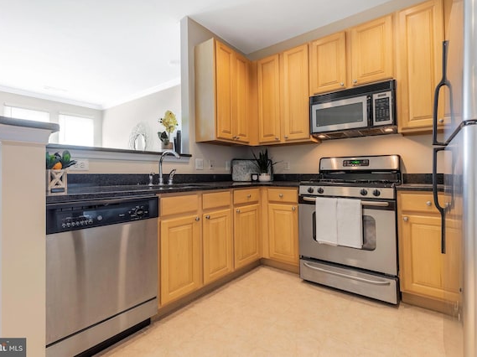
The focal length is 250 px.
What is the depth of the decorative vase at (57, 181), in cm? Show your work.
Endpoints: (57, 169), (57, 194)
True span: about 13.8 cm
Span in the image = 194 - 169 = 25 px
Distance = focal length * true span / span in the image = 250 * 13.8 / 25 = 138.0 cm
